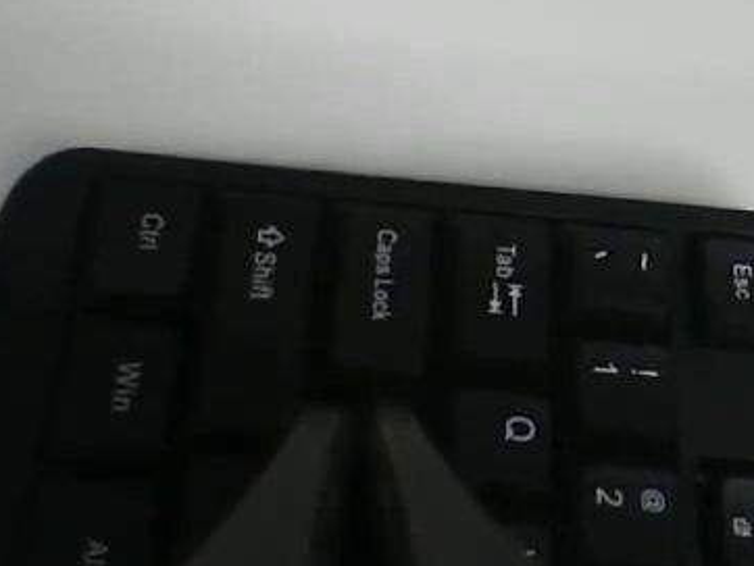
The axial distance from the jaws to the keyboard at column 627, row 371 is 3.8 centimetres.
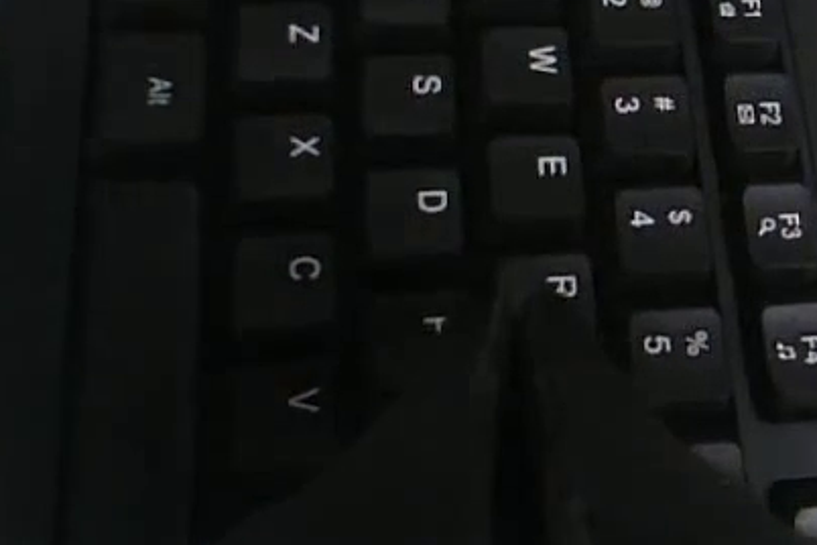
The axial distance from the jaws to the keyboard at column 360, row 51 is 5.3 centimetres.
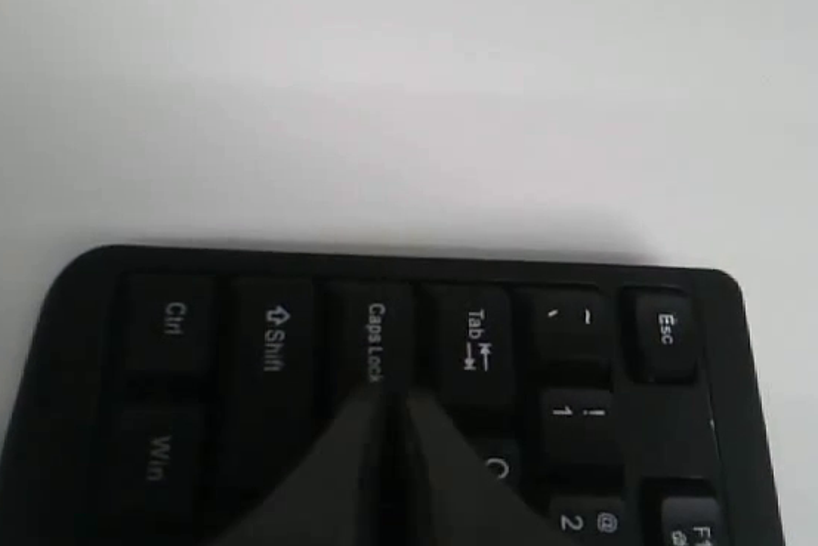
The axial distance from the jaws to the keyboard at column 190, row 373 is 1.5 centimetres.
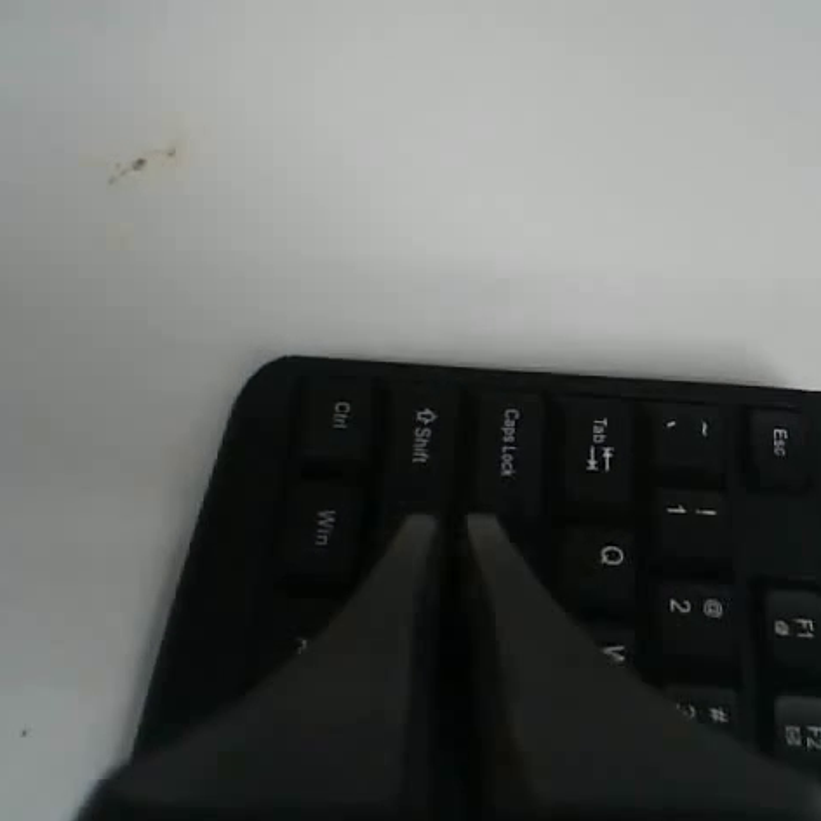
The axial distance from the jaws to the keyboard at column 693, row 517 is 5.2 centimetres.
